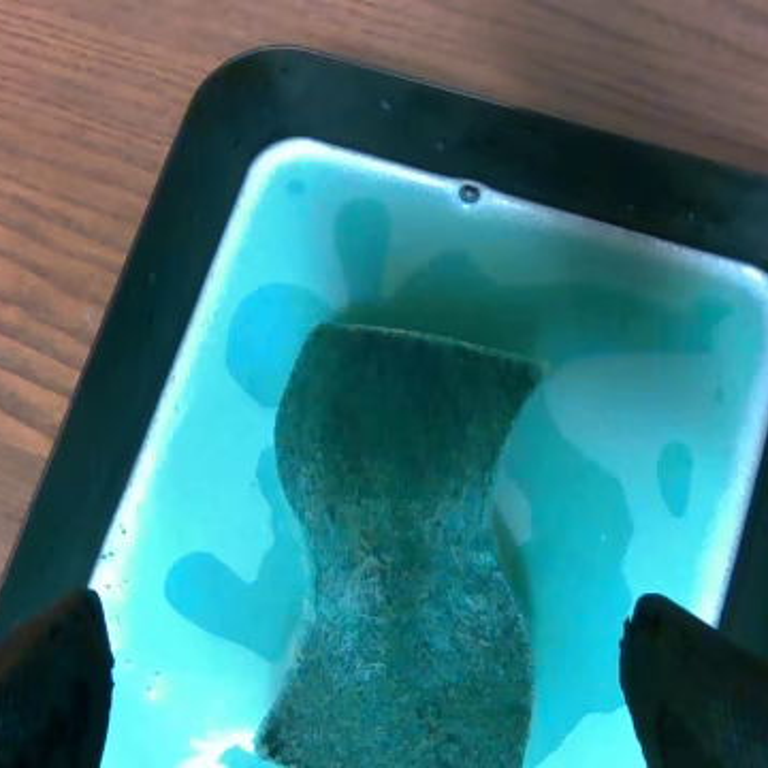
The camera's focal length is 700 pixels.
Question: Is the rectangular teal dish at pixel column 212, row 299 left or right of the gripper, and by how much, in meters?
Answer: Should be 0.047 m to the left.

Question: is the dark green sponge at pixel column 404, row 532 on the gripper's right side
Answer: Yes

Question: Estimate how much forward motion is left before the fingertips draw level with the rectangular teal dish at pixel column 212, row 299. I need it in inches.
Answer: 5.2 in ahead.

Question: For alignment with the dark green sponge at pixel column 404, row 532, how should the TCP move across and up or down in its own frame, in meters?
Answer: It's 0.010 m to the right and 0.035 m down in the gripper's frame.

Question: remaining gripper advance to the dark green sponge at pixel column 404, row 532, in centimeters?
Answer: About 6.7 cm along the axis.

